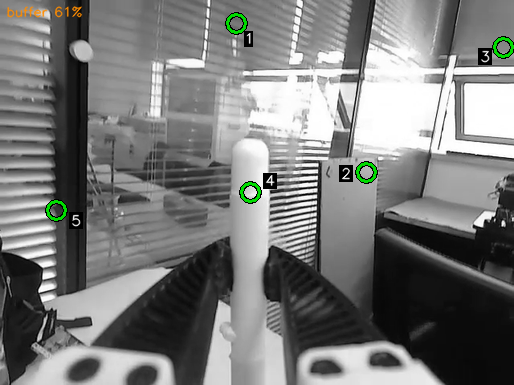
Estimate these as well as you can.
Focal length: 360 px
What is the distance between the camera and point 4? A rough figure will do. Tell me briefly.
0.12 meters from the camera.
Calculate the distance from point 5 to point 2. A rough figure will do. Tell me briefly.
About 0.96 meters.
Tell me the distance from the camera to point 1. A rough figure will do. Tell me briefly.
Roughly 0.81 meters.
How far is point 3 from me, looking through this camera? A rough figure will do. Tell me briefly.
Close to 1.56 meters.
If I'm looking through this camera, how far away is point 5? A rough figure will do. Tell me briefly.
0.62 meters.
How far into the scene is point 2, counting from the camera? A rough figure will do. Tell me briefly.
Looks like 1.26 meters.
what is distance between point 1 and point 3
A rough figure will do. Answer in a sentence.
They're about 1.35 meters apart.
